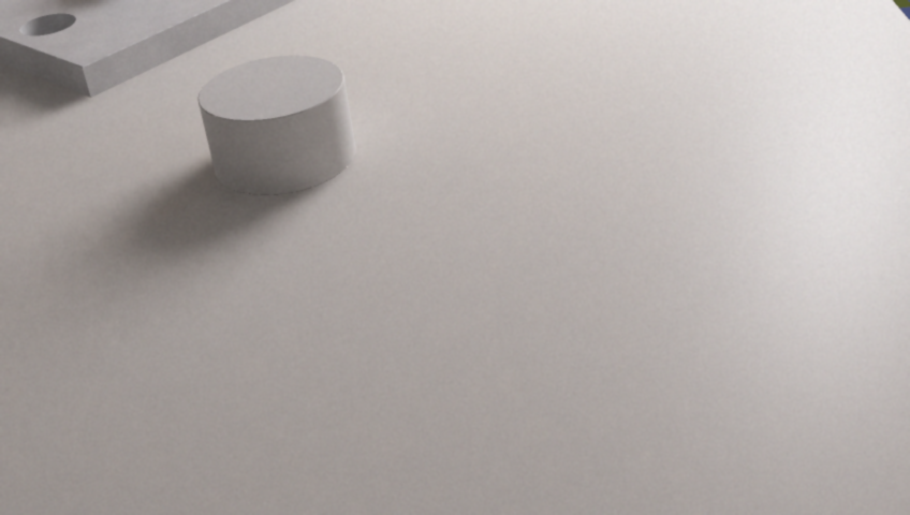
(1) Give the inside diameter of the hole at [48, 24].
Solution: 2.9 centimeters
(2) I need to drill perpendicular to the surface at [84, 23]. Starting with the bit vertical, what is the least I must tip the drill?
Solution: 0°
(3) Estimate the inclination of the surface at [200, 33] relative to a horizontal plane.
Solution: 90°
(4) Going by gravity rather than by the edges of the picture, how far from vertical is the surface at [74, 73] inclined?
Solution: 0°
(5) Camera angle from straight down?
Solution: 57°
